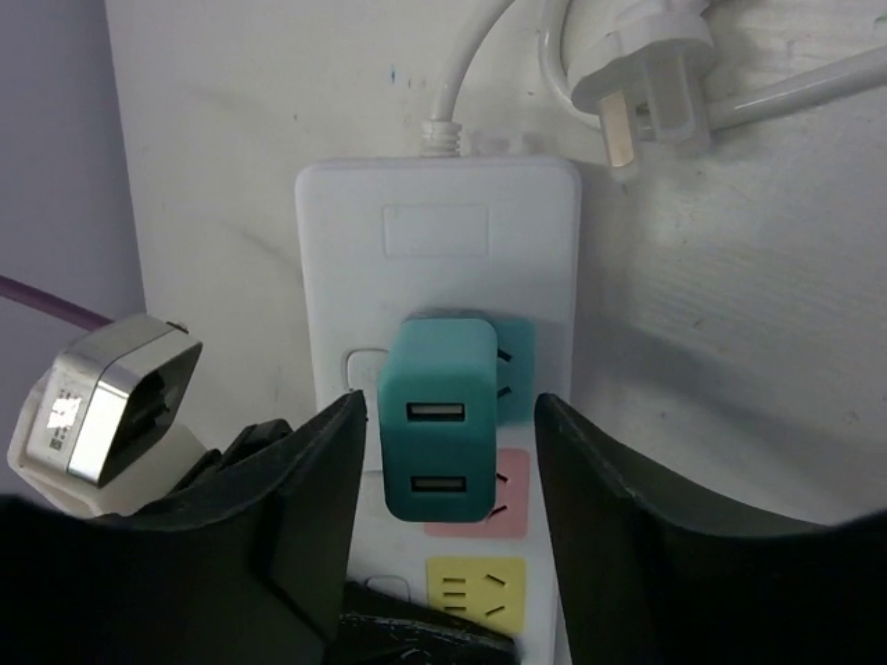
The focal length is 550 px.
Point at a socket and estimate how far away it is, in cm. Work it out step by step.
Location: (481, 589)
Endpoints: (428, 595), (524, 595)
Span in pixels = 524 - 428 = 96 px
True span ~ 3.3 cm
Distance from the camera = focal length * true span / span in pixels = 550 * 3.3 / 96 = 18.9 cm
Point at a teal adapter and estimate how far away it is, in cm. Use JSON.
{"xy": [438, 380], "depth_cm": 11.3}
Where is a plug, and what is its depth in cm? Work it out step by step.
Location: (647, 63)
Endpoints: (572, 99), (699, 80)
Span in pixels = sqrt((699 - 572)**2 + (99 - 80)**2) = 128 px
True span ~ 3.2 cm
Distance from the camera = focal length * true span / span in pixels = 550 * 3.2 / 128 = 13.8 cm
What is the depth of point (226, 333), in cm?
39.3
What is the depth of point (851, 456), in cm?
13.1
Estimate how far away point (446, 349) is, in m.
0.12
